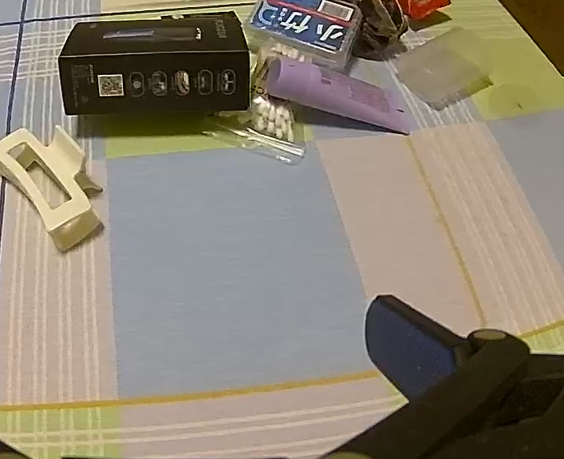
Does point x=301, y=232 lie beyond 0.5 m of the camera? No
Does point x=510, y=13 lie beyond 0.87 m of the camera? No
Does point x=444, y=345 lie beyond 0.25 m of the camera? No
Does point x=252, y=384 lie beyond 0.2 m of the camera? Yes
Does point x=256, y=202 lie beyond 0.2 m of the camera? Yes
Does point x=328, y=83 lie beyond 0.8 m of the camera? No
